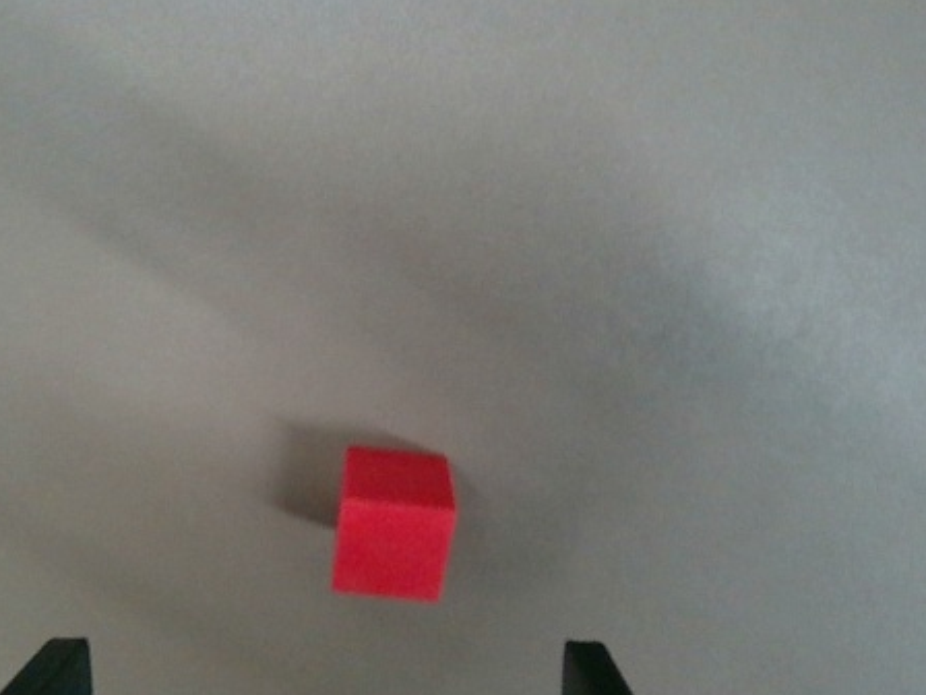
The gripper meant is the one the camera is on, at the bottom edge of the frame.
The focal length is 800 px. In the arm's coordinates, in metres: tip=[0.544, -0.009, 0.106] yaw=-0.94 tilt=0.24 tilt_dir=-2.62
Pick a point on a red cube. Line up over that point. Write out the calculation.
Red cube: at (391, 522)
Spot straight below the gripper: (348, 521)
Offset right in the image ≈ 0.012 m
Offset up in the image ≈ 0.000 m
Image right, in the arm's axes = (cos(yaw), sin(yaw)) = (cos(-0.94), sin(-0.94)) = (0.590, -0.808)
Image up, in the arm's axes = (-sin(yaw), cos(yaw)) = (0.808, 0.590)
Move = offset right * image right + offset up * image up = 0.012 * (0.590, -0.808) + 0.000 * (0.808, 0.590) = (0.007, -0.010) m
New position = tip + move = (0.544, -0.009) + (0.007, -0.010) = (0.551, -0.019) m
Length of the move = sqrt(0.007^2 + (-0.010)^2) = 0.012 m
Already lined up (within 0.02 m)? 0.012 < 0.02, so yes
